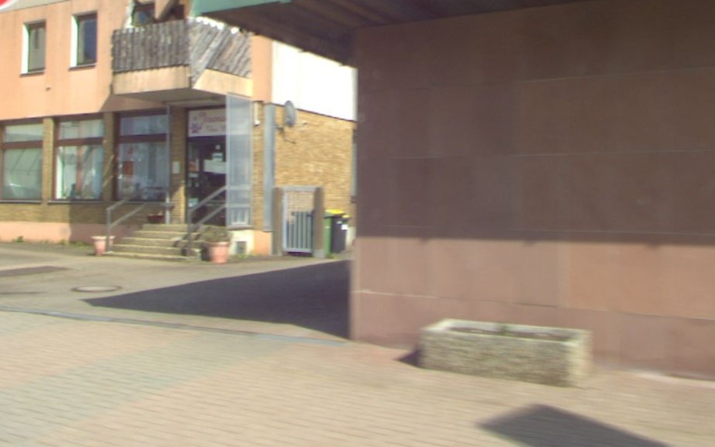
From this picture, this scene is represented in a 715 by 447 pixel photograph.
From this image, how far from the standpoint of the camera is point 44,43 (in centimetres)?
2408

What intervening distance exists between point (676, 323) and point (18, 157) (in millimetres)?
21173

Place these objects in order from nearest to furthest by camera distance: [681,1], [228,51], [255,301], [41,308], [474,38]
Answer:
[681,1], [474,38], [41,308], [255,301], [228,51]

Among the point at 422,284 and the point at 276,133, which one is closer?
the point at 422,284

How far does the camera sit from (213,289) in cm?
1161

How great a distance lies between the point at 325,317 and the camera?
28.7 ft

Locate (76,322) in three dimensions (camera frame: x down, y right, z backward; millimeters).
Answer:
(1089, -3226, -8503)

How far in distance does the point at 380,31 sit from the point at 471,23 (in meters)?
0.87

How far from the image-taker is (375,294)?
715 centimetres

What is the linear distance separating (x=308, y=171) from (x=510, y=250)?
13285mm

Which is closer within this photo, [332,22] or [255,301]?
[332,22]

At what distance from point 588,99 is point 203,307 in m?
5.54

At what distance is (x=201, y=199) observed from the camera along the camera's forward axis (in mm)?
19196

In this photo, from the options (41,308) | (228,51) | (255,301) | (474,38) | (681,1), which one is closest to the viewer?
(681,1)

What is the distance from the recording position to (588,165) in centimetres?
629

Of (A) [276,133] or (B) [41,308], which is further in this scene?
(A) [276,133]

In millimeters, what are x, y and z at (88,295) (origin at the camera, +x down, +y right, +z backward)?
(1031, -3997, -10985)

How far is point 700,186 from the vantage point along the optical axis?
233 inches

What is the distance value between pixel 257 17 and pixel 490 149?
2.34 m

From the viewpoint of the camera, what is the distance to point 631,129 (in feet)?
20.1

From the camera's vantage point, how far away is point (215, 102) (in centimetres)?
1846

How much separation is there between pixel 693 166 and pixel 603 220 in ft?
2.49

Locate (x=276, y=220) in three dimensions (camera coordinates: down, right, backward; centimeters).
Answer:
(-6, -197, -1804)
